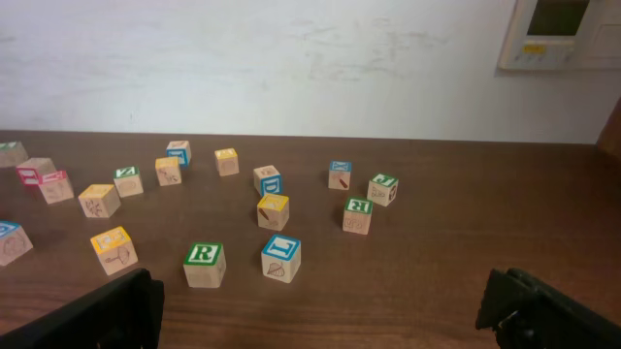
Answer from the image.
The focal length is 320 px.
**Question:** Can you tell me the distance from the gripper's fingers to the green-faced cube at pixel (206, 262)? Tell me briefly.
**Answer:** Looks like 225 millimeters.

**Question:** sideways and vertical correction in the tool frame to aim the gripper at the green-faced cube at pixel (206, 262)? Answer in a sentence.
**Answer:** It's 96 millimeters to the left and 126 millimeters down in the gripper's frame.

